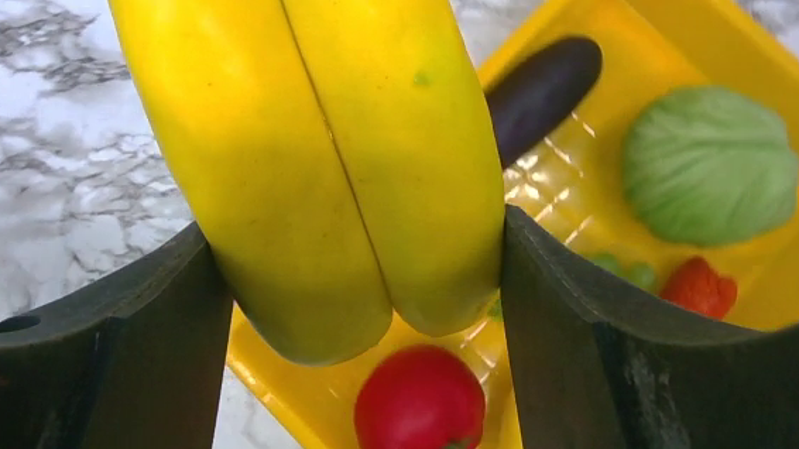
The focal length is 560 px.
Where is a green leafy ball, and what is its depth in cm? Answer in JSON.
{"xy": [707, 163], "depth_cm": 30.9}
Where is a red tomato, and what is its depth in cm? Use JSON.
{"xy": [419, 408], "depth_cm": 30.8}
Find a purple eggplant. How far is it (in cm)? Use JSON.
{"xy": [539, 91], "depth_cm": 35.2}
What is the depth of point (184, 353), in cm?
9.7
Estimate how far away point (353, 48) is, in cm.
10.5
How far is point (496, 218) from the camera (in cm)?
12.7
